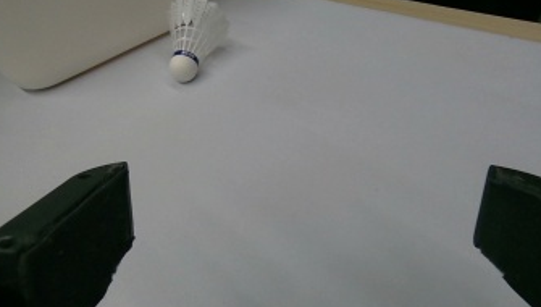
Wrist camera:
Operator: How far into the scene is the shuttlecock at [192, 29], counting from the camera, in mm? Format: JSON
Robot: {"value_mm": 328}
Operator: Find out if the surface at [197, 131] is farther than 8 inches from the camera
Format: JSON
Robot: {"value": true}
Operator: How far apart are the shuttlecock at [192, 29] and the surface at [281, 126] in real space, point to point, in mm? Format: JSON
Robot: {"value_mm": 140}
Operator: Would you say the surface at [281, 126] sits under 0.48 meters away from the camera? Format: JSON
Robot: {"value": true}
